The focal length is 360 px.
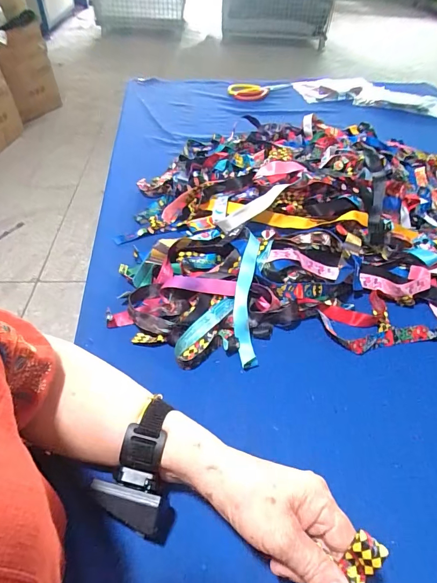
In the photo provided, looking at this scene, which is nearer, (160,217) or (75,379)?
(75,379)

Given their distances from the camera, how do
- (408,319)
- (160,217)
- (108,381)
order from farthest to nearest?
1. (160,217)
2. (408,319)
3. (108,381)

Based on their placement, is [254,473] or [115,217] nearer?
[254,473]

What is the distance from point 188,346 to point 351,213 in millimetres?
352

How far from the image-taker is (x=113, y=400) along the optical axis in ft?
1.12

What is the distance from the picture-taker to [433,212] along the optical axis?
74.4 centimetres

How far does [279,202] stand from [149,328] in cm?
29.0

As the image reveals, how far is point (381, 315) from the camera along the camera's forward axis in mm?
527

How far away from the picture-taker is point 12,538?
18.2 centimetres

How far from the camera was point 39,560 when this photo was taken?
0.646ft

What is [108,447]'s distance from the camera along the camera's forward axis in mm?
332

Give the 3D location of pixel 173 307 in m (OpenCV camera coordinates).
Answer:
(-0.060, 0.022, 0.478)

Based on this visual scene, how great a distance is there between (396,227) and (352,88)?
1.05 meters

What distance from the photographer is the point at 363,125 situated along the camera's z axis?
38.44 inches

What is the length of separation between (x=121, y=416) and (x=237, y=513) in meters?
0.13

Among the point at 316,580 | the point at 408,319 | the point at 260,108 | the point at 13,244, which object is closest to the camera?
the point at 316,580

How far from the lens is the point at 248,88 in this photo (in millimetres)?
1267

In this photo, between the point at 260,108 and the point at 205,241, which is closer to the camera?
the point at 205,241

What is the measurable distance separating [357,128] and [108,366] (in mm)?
938

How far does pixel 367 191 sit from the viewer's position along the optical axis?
607mm

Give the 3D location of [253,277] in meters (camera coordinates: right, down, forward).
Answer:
(0.049, -0.019, 0.498)

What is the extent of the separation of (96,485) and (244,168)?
0.56 m

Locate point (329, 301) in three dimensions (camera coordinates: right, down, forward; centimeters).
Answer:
(16.6, 1.6, 53.6)
